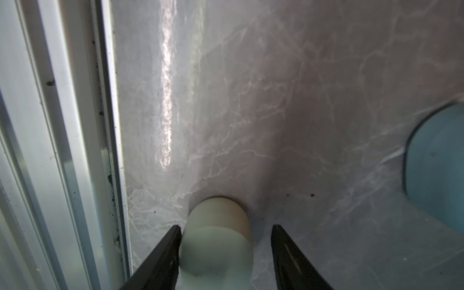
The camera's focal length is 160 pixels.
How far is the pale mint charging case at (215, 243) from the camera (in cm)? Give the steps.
True size: about 3.6 cm
Opposite edges: (180, 243), (252, 243)
Size in the image = 252 - 180 = 72 px
Depth = focal length * true size / size in the image = 160 * 3.6 / 72 = 8.0 cm
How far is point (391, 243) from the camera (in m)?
0.113
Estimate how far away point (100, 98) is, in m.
0.086
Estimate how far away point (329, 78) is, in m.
0.076
